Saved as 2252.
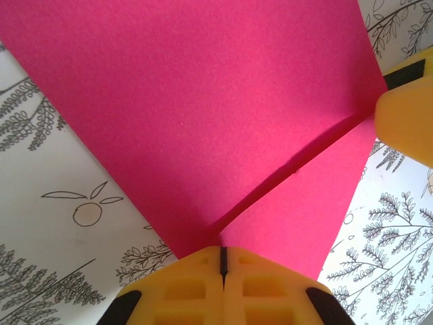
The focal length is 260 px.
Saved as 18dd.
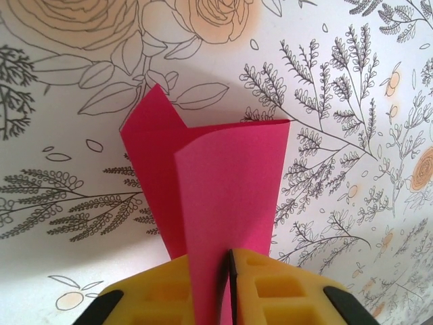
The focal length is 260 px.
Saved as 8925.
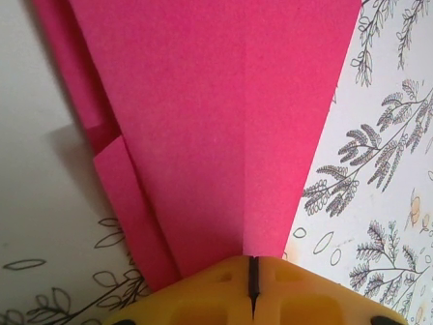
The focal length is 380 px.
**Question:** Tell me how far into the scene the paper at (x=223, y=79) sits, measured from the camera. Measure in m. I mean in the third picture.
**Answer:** The paper at (x=223, y=79) sits 0.079 m from the camera.

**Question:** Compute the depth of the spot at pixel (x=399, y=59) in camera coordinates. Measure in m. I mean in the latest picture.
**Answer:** The spot at pixel (x=399, y=59) is at a depth of 0.138 m.

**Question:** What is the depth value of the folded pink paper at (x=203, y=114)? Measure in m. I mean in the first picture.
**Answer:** The folded pink paper at (x=203, y=114) is at a depth of 0.090 m.

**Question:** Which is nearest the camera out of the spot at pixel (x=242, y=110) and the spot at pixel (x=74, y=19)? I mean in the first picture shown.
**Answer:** Of the spot at pixel (x=242, y=110) and the spot at pixel (x=74, y=19), the camera is closer to the spot at pixel (x=74, y=19).

